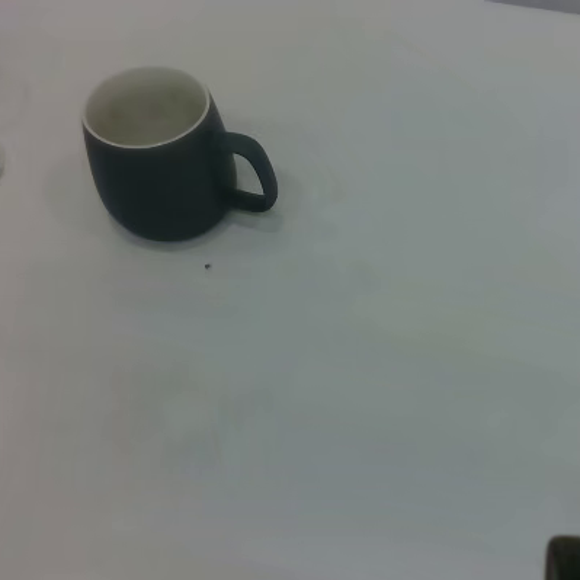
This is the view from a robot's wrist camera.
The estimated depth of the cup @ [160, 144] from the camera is 53.1cm.
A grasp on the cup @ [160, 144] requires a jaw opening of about 9.2cm.
